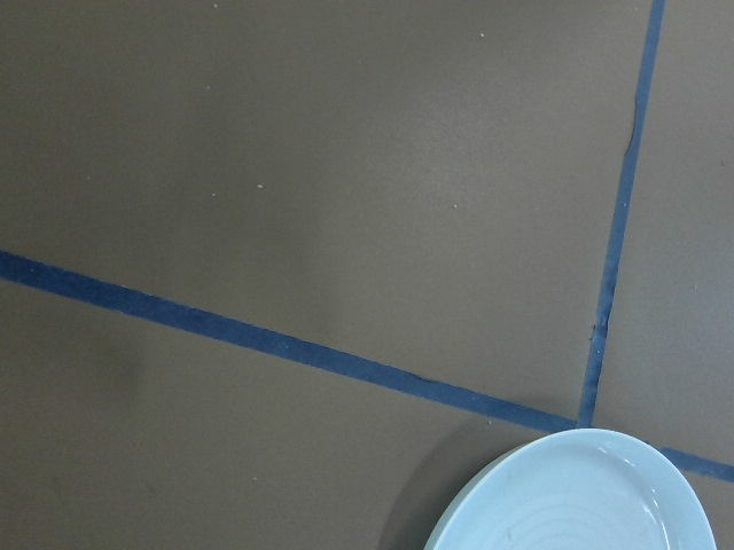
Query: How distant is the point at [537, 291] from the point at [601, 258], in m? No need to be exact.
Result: ~0.05m
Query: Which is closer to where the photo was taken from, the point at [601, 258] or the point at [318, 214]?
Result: Going with the point at [318, 214].
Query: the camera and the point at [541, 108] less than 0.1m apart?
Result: No.
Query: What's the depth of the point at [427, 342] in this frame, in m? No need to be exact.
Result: It's about 0.25m away.
